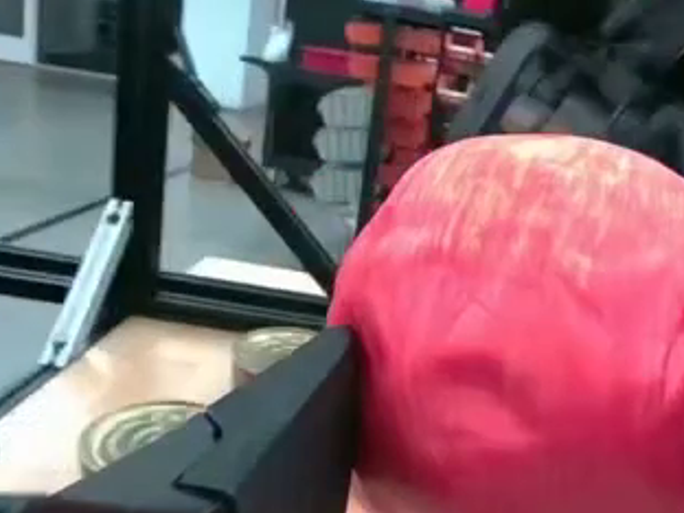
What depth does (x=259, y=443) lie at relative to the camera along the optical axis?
0.071 m

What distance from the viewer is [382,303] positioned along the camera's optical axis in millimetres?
99

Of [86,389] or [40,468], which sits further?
[86,389]

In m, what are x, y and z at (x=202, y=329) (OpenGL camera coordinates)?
(-0.125, -0.068, -0.698)

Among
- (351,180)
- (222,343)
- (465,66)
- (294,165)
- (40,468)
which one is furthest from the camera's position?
(294,165)

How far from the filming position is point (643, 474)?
8.5cm

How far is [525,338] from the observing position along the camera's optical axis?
0.289 ft

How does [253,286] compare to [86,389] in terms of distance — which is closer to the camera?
[86,389]

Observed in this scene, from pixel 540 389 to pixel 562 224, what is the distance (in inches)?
0.89

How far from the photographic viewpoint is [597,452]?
0.279ft

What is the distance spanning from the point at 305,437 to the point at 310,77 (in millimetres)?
3578

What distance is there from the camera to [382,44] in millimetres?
2517

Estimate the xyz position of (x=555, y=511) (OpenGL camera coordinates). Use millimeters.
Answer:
(27, -33, -89)

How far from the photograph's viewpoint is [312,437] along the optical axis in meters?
0.083

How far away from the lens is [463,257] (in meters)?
0.095

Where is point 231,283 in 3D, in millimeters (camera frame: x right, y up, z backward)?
(-107, -27, -750)

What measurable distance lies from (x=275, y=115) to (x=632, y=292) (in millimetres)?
3655

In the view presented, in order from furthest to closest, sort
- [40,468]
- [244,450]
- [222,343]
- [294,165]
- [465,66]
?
[294,165]
[465,66]
[222,343]
[40,468]
[244,450]

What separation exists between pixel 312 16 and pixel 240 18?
158.4 centimetres

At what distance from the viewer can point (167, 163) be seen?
2.213 ft

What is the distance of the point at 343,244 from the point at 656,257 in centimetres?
277.6

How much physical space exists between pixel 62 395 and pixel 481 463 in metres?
0.531

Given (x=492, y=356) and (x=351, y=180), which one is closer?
(x=492, y=356)
